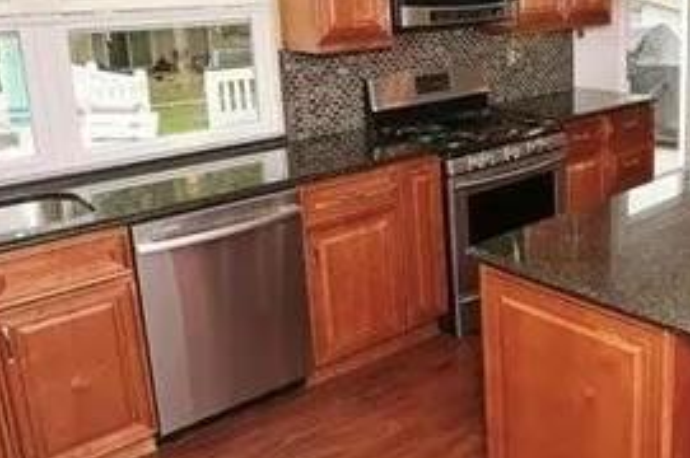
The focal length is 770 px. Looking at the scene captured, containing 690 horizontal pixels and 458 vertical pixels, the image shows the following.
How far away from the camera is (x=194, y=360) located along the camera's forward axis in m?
2.92

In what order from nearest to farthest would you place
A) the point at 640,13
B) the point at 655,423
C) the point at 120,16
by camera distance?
1. the point at 655,423
2. the point at 120,16
3. the point at 640,13

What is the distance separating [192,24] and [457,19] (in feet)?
3.76

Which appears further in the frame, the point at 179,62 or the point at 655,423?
the point at 179,62

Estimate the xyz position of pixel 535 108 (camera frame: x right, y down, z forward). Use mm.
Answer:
(1040, -656, 4035)

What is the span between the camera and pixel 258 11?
348cm

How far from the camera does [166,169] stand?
10.7 feet

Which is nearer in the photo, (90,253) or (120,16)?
(90,253)

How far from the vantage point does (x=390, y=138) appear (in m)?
3.52

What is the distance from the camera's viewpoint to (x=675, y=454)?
1.74 meters

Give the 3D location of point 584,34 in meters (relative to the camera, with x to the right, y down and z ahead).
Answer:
(1.48, -1.20, 4.48)

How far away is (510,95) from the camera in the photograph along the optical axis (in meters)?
4.22

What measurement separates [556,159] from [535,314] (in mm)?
1805

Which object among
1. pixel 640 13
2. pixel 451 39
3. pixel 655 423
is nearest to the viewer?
pixel 655 423

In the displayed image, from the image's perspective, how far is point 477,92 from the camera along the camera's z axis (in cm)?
402

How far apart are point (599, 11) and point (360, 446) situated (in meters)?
2.66

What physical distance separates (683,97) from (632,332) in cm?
438

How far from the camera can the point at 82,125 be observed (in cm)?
321

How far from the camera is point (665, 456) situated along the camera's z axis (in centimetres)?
173

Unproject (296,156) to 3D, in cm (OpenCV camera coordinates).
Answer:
(-18, -31, 330)

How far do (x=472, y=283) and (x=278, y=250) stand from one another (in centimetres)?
99

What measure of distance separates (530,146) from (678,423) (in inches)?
76.5
